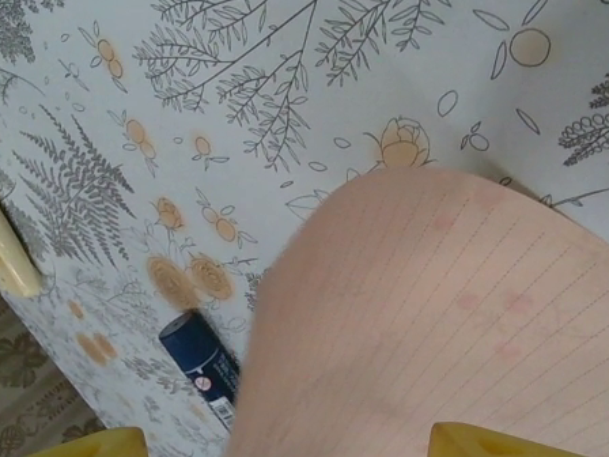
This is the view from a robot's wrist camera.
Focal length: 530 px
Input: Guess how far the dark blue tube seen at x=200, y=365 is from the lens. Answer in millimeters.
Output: approx. 294 millimeters
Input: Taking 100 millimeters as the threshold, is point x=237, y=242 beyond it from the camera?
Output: yes
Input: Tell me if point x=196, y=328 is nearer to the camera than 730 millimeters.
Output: yes
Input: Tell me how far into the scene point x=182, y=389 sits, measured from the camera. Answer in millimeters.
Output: approx. 387 millimeters
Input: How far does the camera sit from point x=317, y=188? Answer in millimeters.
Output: approx. 196 millimeters
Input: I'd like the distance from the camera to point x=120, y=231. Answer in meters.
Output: approx. 0.307 meters
